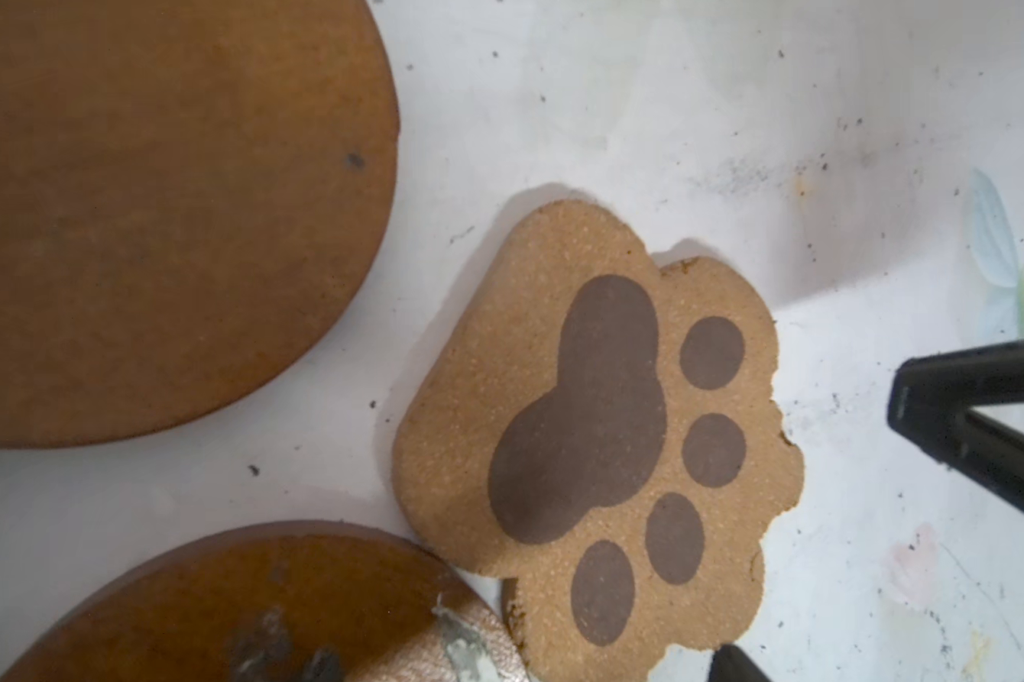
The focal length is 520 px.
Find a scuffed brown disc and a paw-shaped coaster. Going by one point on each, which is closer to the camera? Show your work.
Scuffed brown disc: pixel (106, 128), depth ≈ 8.5 cm
Paw-shaped coaster: pixel (601, 466), depth ≈ 13.0 cm
Compare the depths: 8.5 < 13.0
Closer to the camera: scuffed brown disc
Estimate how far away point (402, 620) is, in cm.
10.6
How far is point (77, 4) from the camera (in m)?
0.083
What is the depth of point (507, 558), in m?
0.120
